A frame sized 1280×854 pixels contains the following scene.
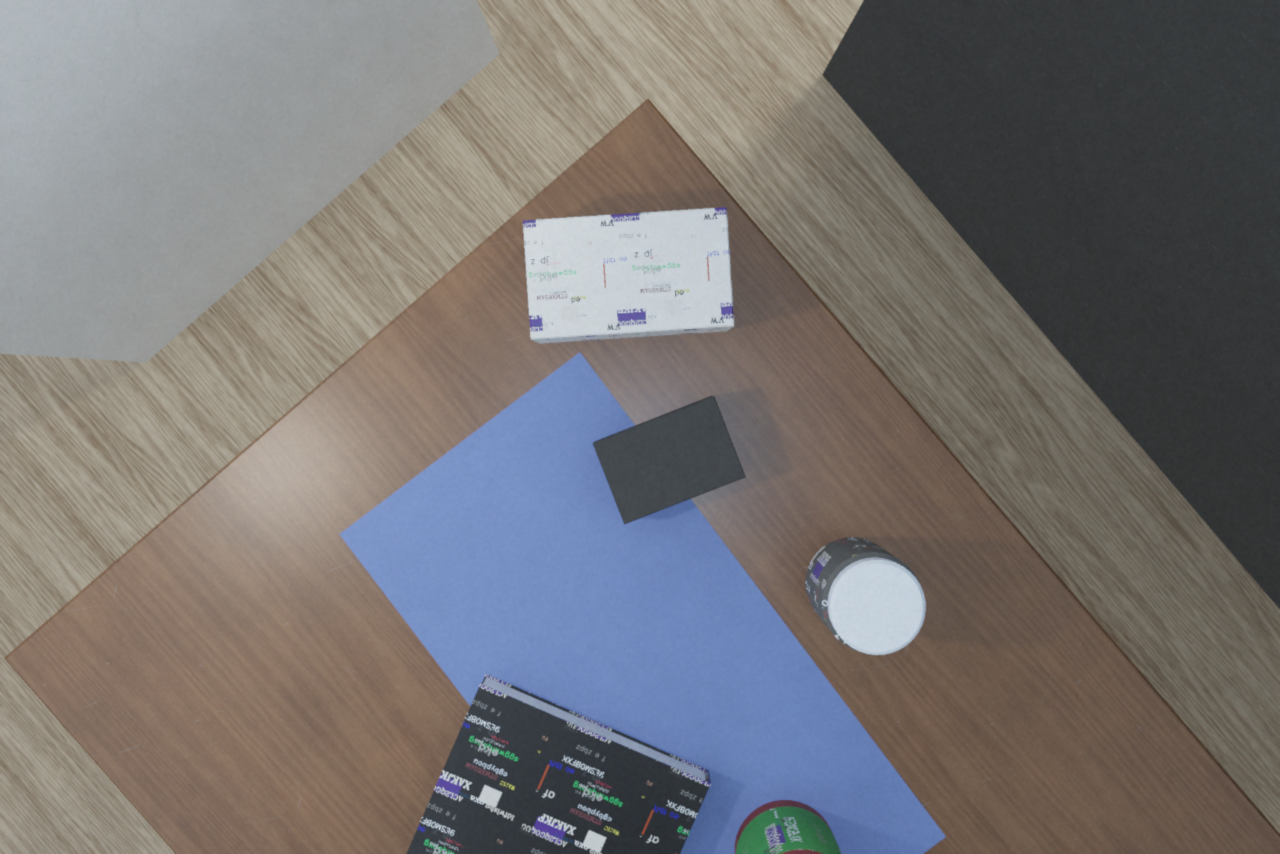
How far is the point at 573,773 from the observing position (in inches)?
34.89

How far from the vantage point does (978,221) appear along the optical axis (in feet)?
5.30

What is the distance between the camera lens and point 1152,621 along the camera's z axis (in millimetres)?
1737

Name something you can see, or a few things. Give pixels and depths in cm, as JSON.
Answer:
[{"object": "jar", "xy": [865, 595], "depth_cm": 80.4}]

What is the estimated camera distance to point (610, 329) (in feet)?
2.75

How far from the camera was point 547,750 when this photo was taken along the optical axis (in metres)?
0.89

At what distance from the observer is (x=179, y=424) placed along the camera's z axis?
1735 millimetres

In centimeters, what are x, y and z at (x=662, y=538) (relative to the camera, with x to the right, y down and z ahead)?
(1.5, 7.4, 91.4)

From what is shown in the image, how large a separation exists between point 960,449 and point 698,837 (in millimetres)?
924

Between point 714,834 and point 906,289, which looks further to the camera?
point 906,289

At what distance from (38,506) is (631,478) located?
115.1cm

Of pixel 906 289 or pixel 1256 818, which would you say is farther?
pixel 906 289

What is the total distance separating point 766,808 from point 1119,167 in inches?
24.52

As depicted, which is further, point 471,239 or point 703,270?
point 471,239

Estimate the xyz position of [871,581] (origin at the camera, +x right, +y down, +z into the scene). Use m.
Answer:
(0.135, 0.090, 0.804)

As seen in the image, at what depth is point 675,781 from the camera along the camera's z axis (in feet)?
2.91

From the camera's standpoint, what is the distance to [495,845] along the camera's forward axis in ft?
2.91

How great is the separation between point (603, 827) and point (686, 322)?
0.33 metres
